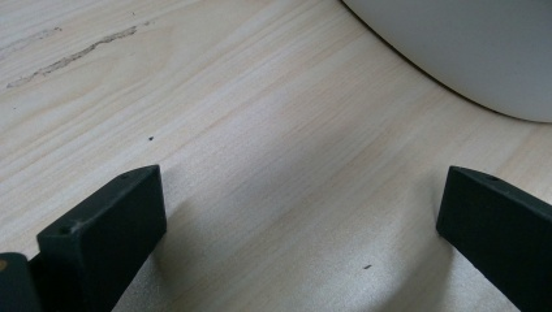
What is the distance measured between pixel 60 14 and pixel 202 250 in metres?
0.148

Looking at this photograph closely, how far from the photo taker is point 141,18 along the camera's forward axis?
0.479 feet

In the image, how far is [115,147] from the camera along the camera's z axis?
0.367 ft

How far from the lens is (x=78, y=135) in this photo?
11.4cm

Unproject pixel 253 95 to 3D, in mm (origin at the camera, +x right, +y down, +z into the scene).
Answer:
(-10, -27, 124)

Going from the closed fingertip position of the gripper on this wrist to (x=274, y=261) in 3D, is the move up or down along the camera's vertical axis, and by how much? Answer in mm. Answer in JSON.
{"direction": "down", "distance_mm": 27}

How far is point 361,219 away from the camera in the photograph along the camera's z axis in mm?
99

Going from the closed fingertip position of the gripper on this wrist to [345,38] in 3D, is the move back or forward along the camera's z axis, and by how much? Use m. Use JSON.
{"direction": "forward", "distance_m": 0.026}

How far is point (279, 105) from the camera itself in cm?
12.1

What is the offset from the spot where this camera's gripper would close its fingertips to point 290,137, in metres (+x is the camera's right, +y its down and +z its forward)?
(-0.004, -0.015, 0.001)

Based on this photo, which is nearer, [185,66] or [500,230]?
[500,230]

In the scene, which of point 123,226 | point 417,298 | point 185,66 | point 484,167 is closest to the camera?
point 123,226

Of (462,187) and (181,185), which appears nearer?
(462,187)

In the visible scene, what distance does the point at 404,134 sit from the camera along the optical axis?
0.377 feet

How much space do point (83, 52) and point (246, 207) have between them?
4.40 inches

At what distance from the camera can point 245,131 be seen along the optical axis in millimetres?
115

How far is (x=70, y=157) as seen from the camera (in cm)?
11.0

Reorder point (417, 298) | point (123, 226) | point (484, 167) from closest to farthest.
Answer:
point (123, 226), point (417, 298), point (484, 167)

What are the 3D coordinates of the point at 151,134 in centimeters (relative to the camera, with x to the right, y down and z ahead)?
(-5.1, -0.9, 11.5)

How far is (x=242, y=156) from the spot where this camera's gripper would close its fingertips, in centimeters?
2.4

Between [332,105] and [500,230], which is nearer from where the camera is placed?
[500,230]

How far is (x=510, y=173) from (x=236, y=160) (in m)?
0.105

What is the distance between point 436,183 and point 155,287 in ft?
0.343

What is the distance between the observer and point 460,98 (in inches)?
4.84

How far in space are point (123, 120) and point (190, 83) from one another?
1.27 inches

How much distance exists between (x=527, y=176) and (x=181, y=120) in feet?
0.450

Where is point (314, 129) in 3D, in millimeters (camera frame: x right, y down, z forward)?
(16, -11, 116)
